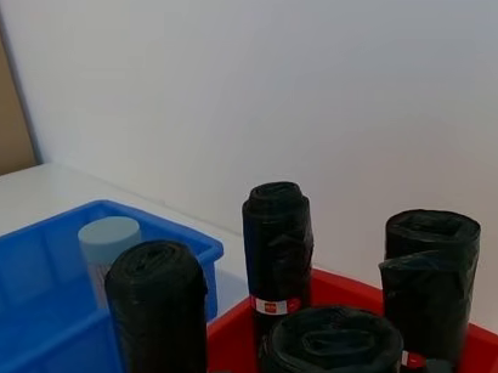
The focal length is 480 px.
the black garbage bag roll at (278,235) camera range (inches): 10.8
